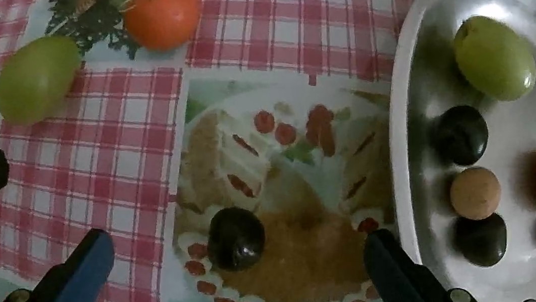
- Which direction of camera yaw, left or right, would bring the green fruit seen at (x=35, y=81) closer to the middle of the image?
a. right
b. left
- b.
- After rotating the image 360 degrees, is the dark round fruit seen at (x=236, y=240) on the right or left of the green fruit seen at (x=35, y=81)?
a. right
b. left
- a.
